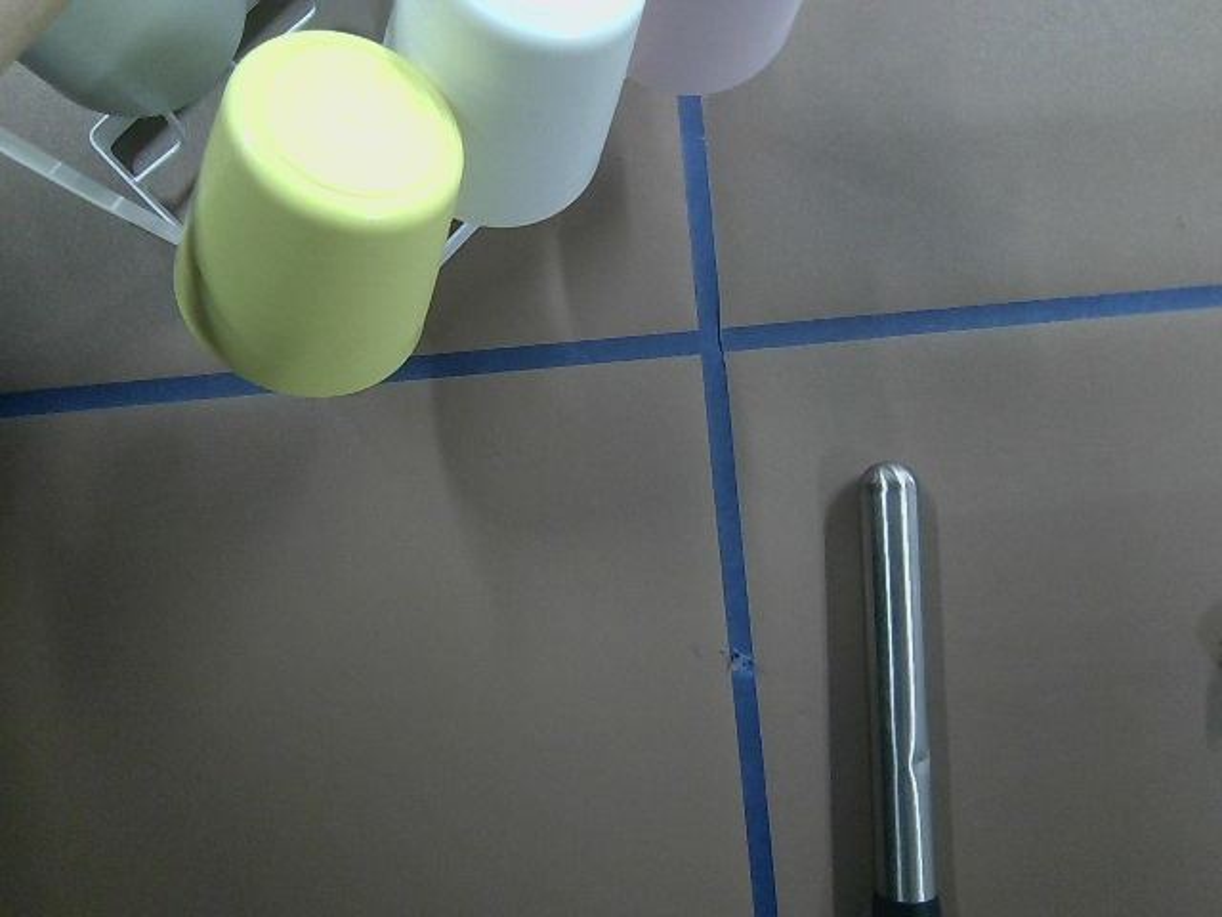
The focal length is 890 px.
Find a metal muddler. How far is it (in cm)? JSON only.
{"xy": [905, 879], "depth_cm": 35.0}
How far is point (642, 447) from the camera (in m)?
0.365
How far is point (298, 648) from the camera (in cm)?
35.8
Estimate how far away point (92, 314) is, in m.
0.354
